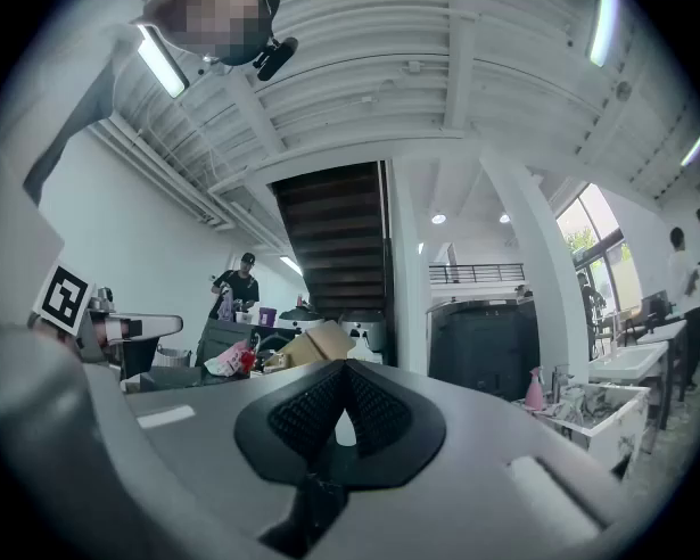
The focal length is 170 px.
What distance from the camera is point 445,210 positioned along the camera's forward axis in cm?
505.2

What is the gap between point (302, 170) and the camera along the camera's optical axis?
145.2 cm

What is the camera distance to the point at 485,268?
201.08 inches

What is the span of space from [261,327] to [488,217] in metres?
6.980

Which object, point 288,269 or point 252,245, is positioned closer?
point 252,245

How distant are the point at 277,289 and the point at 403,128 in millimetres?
3449

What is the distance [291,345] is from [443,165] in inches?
198.45

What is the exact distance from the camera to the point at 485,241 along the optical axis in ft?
17.873

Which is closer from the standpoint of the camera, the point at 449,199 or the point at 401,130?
the point at 401,130

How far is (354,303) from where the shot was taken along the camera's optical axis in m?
2.677

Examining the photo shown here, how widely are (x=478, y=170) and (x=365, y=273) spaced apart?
170.22 inches

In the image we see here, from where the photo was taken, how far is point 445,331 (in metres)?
0.933

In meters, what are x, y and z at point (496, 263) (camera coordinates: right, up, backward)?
(5.191, 0.576, -4.996)

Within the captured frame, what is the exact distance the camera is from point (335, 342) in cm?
90.0

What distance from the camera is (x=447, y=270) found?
5.714m

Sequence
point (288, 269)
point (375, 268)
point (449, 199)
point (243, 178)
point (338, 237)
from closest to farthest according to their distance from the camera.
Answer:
point (243, 178), point (338, 237), point (375, 268), point (288, 269), point (449, 199)

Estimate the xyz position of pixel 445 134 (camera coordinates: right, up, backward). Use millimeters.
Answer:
(772, 1166, -1029)

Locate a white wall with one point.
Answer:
(132, 241)
